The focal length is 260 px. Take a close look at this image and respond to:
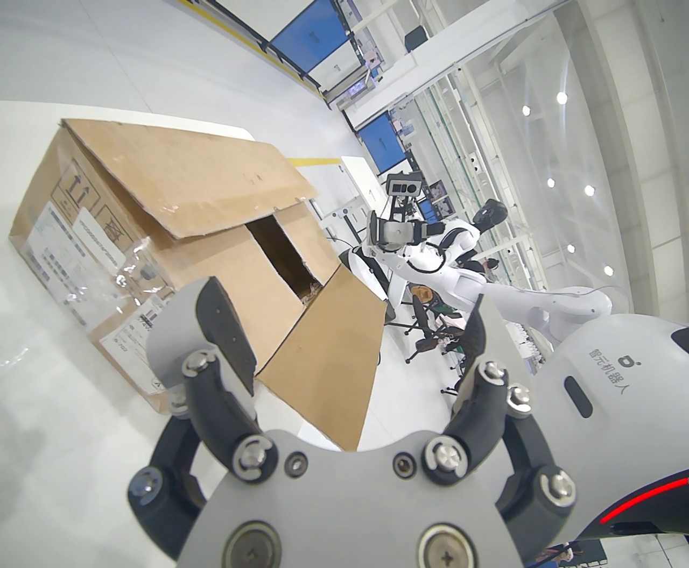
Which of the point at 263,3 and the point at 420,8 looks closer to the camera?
the point at 263,3

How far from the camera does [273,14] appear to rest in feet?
9.000

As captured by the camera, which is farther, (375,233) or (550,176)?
(550,176)

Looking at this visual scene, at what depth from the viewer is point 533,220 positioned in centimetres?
678.6

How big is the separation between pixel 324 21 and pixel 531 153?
581.3cm

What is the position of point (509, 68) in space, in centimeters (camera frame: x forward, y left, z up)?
(585.5, -383.7, 526.6)

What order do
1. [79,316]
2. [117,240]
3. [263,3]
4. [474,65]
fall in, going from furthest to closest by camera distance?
[474,65]
[263,3]
[79,316]
[117,240]

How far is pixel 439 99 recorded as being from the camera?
642.7cm

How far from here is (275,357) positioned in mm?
241

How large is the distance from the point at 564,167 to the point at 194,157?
858.8cm

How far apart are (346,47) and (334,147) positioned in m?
1.647

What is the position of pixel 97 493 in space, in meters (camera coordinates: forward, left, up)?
(0.207, 0.230, -0.189)

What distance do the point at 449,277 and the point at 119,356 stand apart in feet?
2.003

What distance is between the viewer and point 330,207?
3.050m

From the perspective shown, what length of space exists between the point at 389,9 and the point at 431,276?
764.8 cm

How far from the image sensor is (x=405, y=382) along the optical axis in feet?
9.365

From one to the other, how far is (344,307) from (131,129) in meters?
0.294

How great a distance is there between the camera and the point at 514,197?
6582mm

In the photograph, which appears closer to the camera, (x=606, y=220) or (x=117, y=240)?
(x=117, y=240)

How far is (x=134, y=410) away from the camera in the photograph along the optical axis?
0.854 ft

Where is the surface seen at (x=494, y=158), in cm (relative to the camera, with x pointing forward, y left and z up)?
(647.7, -368.5, 324.2)

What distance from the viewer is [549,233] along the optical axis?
22.105 ft

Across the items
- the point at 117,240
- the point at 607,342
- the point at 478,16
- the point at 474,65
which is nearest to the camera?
the point at 117,240
